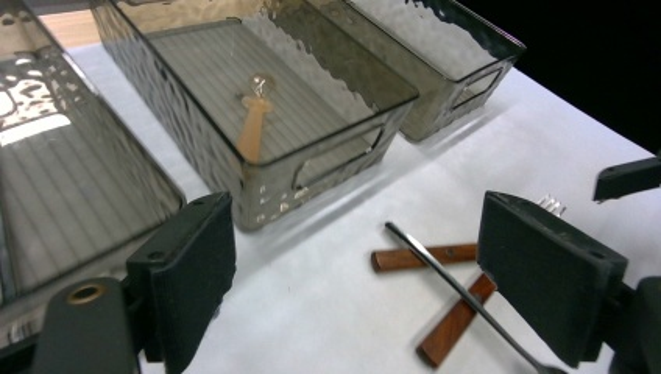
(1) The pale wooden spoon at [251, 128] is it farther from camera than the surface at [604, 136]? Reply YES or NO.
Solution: NO
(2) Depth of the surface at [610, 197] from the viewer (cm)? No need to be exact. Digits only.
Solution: 23
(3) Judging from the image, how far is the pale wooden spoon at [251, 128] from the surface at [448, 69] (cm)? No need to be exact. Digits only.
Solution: 28
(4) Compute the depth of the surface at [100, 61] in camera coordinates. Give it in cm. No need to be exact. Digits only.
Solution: 31
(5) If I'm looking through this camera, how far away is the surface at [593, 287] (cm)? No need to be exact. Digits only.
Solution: 6
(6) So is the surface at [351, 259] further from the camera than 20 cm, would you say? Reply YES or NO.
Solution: YES
